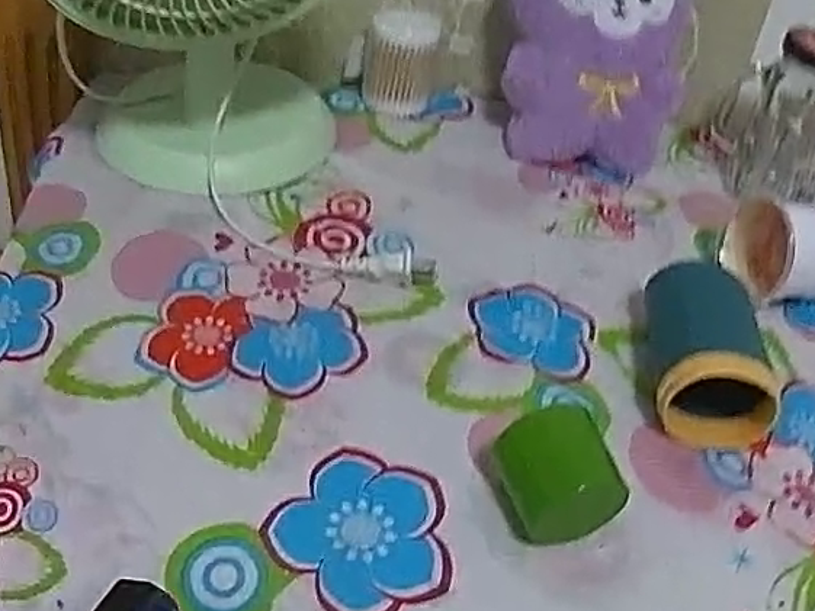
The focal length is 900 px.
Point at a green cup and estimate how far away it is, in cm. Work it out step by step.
Position in the image: (560, 473)
Endpoints: (530, 406), (577, 540)
Size in pixels = sqrt((577 - 530)^2 + (540 - 406)^2) = 142 px
Real size: about 6.6 cm
Depth = focal length * real size / size in pixels = 900 * 6.6 / 142 = 41.8 cm
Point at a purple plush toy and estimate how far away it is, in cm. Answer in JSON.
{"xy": [603, 29], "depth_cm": 60.9}
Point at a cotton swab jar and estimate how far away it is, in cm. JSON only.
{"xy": [403, 52], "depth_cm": 64.0}
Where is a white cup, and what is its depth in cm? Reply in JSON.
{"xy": [792, 248], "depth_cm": 55.2}
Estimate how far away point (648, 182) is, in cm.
68.3
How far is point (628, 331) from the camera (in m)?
0.540
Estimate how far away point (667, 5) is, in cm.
62.5
